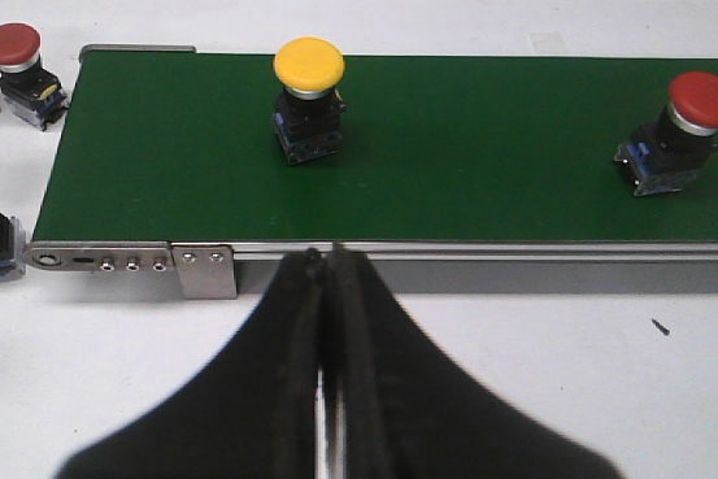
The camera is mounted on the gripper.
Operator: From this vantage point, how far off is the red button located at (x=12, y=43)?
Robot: 429 millimeters
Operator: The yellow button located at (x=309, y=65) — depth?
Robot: 335 millimeters
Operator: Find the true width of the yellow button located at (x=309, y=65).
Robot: 37 millimeters
